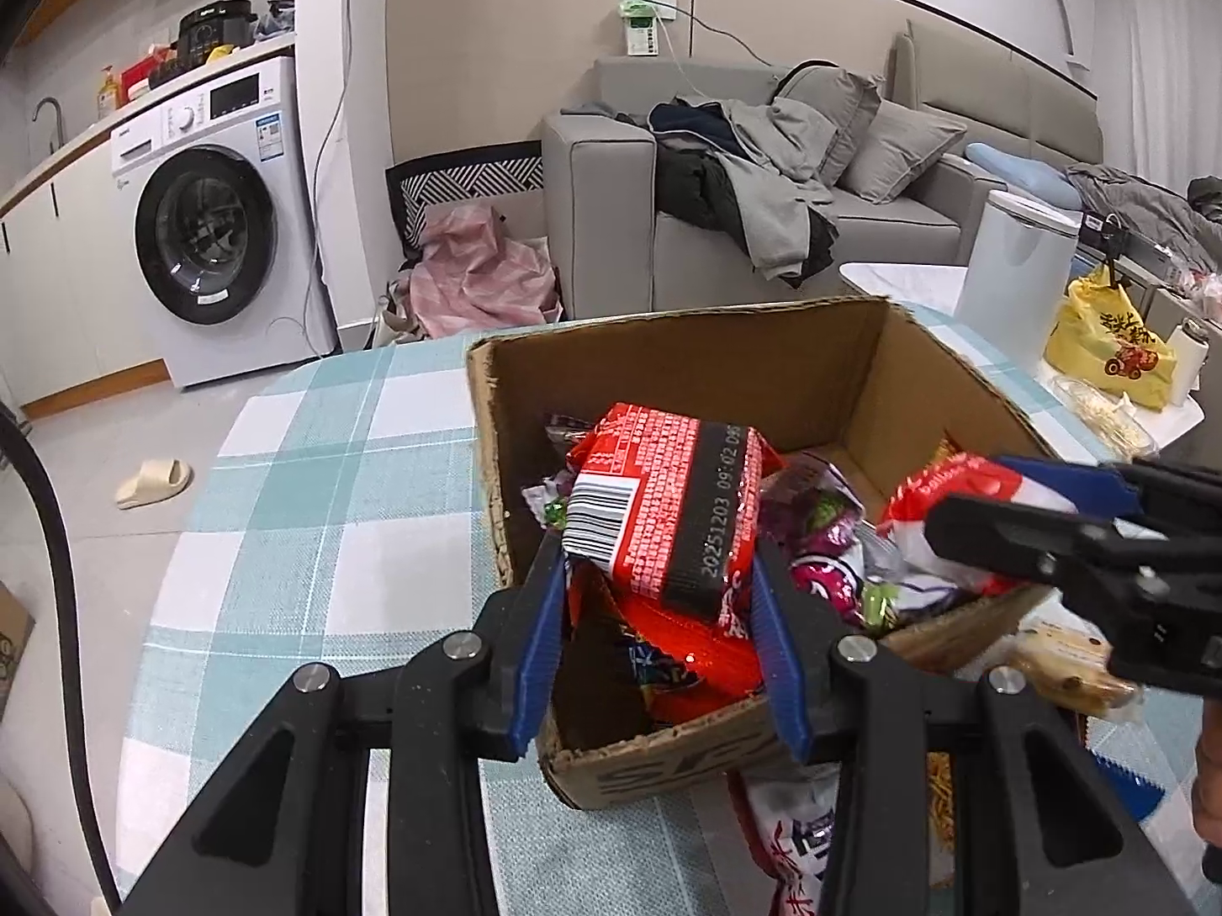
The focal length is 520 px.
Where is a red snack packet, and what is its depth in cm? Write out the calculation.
Position in the image: (661, 508)
Edges: (574, 482), (754, 531)
Span in pixels = √((754 - 574)² + (531 - 482)²) = 187 px
Real span ≈ 4.1 cm
Depth = focal length · real span / span in pixels = 520 · 4.1 / 187 = 11.4 cm
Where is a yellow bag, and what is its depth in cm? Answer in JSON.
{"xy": [1100, 341], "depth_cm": 67.5}
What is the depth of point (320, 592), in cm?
25.8
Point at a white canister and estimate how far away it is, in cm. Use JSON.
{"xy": [1011, 295], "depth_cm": 65.3}
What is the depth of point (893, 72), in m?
1.895
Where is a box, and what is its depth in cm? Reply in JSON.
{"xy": [843, 378], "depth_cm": 32.1}
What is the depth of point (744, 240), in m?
1.178
